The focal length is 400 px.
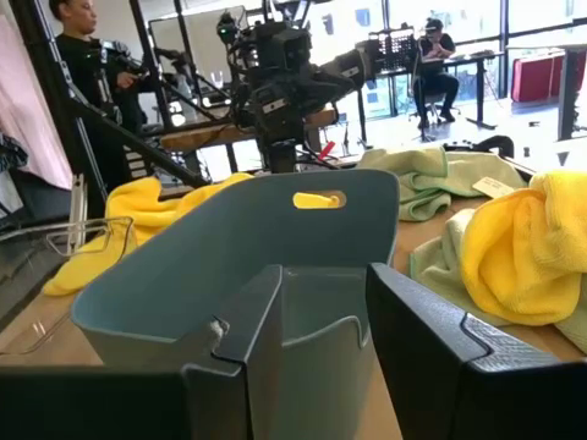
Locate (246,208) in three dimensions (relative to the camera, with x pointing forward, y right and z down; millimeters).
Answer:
(442, -52, -13)

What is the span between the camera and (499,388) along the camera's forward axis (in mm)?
51

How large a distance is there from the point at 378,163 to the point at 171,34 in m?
3.463

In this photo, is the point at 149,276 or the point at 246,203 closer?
the point at 149,276

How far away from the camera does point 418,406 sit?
2.96 inches

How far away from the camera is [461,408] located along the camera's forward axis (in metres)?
0.060

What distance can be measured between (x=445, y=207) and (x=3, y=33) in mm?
4154

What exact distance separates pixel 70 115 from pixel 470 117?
474.9 cm

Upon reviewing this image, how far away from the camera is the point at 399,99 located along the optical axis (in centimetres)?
467.5

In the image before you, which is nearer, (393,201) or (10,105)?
(393,201)

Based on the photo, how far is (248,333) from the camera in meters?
0.066

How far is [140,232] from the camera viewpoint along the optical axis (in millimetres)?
628

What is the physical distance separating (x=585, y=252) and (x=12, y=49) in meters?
4.357

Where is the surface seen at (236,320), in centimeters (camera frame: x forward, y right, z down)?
(7.1, -1.0, 1.8)

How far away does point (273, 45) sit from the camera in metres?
0.587

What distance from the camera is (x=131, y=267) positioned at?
0.304 meters

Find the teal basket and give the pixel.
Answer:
(224, 293)

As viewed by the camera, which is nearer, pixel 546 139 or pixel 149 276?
pixel 149 276
